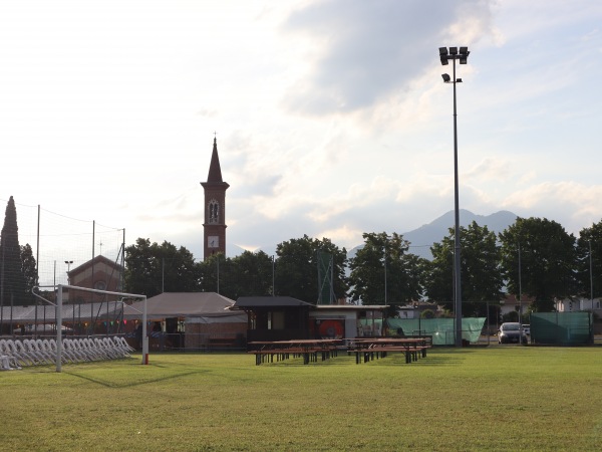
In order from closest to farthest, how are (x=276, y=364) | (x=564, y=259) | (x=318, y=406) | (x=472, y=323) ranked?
(x=318, y=406)
(x=276, y=364)
(x=472, y=323)
(x=564, y=259)

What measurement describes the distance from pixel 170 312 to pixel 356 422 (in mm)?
44042

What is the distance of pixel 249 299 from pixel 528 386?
32209 mm

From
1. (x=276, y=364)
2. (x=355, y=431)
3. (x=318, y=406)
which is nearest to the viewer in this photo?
(x=355, y=431)

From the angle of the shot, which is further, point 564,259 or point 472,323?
point 564,259

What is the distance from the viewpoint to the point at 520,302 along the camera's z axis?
187 ft

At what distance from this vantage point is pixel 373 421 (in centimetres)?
1173

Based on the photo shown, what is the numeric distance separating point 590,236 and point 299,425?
6618 cm

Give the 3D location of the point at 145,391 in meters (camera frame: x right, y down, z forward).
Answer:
(-3.13, 3.34, 17.50)

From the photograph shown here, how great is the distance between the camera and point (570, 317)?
51.5 metres

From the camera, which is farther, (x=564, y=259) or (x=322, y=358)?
(x=564, y=259)

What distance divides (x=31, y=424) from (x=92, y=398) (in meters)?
4.16

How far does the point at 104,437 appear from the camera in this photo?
34.7 feet

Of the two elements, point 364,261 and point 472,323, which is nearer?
point 472,323

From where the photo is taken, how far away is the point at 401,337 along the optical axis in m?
38.8

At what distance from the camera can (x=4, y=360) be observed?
27.5 m

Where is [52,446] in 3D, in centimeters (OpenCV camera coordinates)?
(-284, 252, 991)

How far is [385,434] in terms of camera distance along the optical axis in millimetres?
10484

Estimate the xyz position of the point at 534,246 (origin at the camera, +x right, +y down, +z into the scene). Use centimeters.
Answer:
(1965, 173, 7294)

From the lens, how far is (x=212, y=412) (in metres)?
13.2

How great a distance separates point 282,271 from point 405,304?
12.0 meters

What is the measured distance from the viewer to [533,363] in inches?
1103

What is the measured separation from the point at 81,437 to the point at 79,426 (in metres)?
1.10
